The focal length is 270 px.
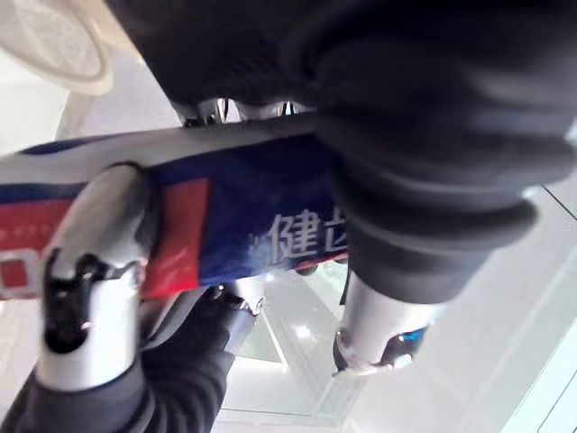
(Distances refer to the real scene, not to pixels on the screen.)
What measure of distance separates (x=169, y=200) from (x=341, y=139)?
6.0cm

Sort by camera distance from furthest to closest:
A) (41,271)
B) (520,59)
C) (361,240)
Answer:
(41,271) > (361,240) > (520,59)

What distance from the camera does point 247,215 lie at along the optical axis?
97 millimetres

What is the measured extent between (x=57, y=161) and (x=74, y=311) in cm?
6.4

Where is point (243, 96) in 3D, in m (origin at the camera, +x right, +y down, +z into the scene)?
(-0.015, -0.037, 0.079)

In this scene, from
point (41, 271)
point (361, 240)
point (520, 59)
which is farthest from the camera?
point (41, 271)

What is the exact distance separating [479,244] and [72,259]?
117mm

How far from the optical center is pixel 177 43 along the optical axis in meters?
0.063

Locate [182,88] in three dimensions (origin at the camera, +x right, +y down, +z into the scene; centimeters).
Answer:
(-3.4, -4.1, 8.3)

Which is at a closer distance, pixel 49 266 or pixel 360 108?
pixel 360 108

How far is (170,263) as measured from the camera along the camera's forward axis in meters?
0.098

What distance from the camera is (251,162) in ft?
0.296

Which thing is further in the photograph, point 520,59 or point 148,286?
point 148,286

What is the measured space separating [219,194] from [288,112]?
4.2 cm

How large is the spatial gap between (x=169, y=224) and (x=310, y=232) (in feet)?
0.166

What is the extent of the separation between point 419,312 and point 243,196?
0.218ft

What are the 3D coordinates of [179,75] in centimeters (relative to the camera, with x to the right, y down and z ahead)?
(-3.2, -4.1, 7.5)

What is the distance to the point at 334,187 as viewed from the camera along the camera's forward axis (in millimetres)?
72

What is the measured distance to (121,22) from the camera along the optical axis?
0.079 meters

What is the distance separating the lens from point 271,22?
0.050 meters

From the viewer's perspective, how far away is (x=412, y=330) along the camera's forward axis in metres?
0.097

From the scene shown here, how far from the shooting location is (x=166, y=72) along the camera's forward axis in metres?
0.077

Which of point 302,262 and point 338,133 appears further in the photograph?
point 302,262
